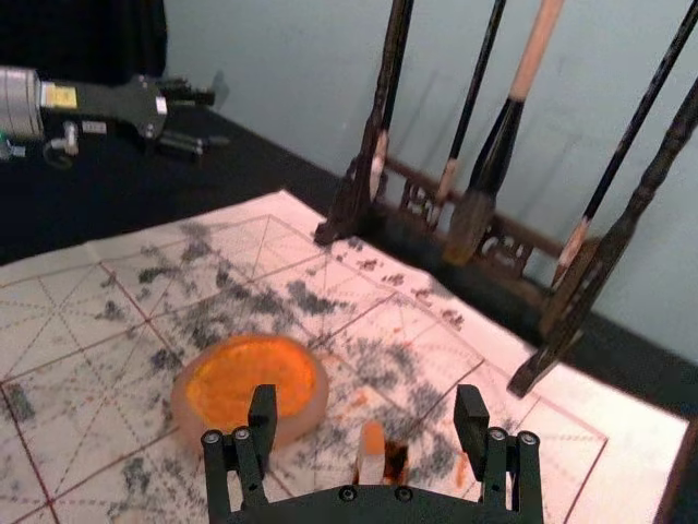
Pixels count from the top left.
Measured in 3D, the distance from point (507, 80) to the small orange-ended block @ (371, 449) is 40.3cm.
Point (591, 144) sits 40.9cm from the camera.
The estimated depth of point (149, 466) from the camera is 24.9cm.
Comparing point (139, 165) with the small orange-ended block @ (371, 449), the nearer to the camera is the small orange-ended block @ (371, 449).
When point (119, 292) and point (507, 80) are compared by camera distance, the farther is point (507, 80).
Ranking point (653, 242) and point (71, 54) by depth, the farther comes out as point (71, 54).
Between point (591, 144) and point (119, 292), the distance is 45.4cm.
A straight line from point (653, 242) to point (71, 54) would be 98.8cm long.
